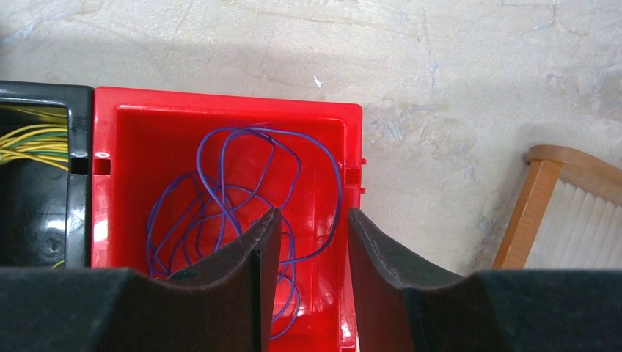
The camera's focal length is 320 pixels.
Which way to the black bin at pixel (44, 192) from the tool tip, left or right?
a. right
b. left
b
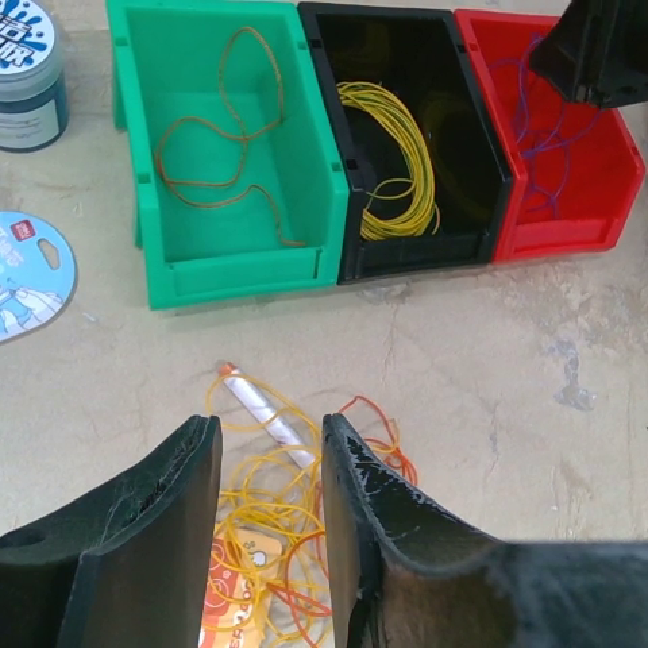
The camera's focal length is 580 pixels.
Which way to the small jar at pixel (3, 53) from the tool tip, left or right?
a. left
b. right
a
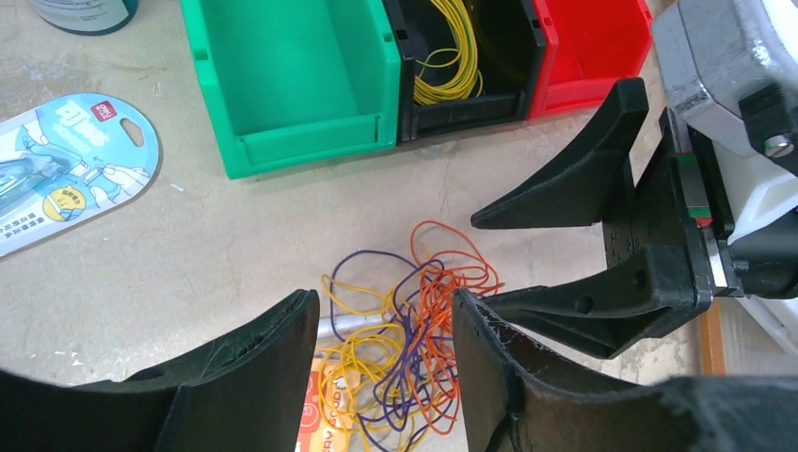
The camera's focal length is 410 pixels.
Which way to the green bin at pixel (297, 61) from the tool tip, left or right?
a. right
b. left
b
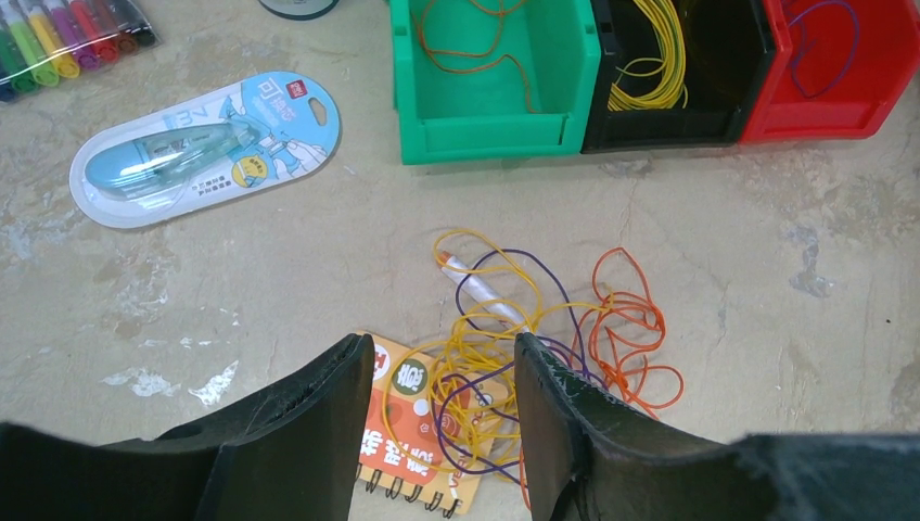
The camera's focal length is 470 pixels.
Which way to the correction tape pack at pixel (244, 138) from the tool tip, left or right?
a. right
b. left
b
